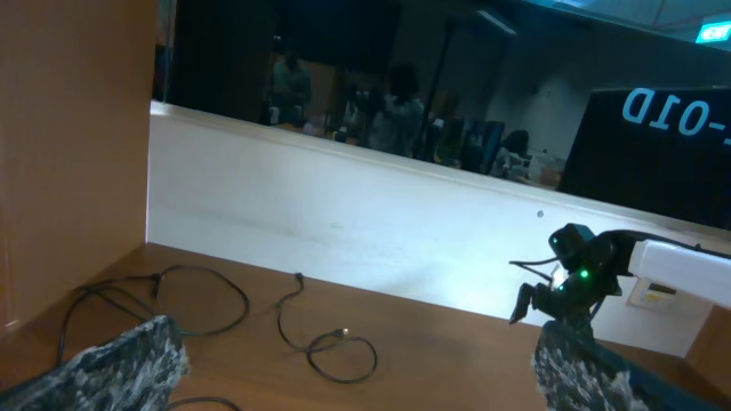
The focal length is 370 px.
Find the difference in distance from the camera, the point at x=552, y=169 versus the point at x=119, y=370.
1) 185.0 cm
2) 92.3 cm
3) 370.5 cm
4) 46.1 cm
2
From this vantage point, how far off is the point at x=97, y=378?
1) 20.1 cm
2) 13.7 cm
3) 9.4 cm
4) 6.4 cm
4
Which lies at a shorter distance from the camera: the point at x=63, y=125 or the point at x=549, y=201?
1) the point at x=63, y=125
2) the point at x=549, y=201
1
Distance of the point at x=162, y=168 from the lens?
1) 97.4 cm
2) 55.3 cm
1
Depth reading at the point at x=673, y=311?
1) 17.2 cm
2) 31.6 cm
3) 105.7 cm
4) 57.8 cm
3
